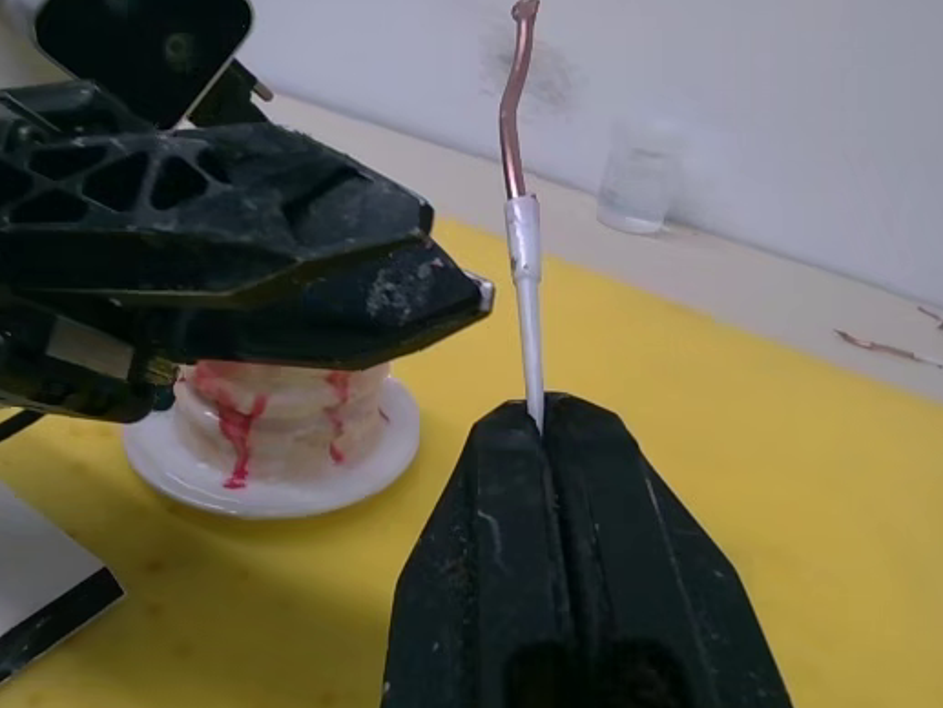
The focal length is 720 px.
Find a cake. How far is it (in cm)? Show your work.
Location: (287, 422)
Edge pixels: (176, 425), (383, 425)
Size in pixels = 383 - 176 = 207 px
Real size: about 7.8 cm
Depth = focal length * real size / size in pixels = 720 * 7.8 / 207 = 27.1 cm
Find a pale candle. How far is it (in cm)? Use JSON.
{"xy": [528, 247], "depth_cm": 10.3}
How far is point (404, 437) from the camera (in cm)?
30.1
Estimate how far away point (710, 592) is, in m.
0.064
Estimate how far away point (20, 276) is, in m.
0.117
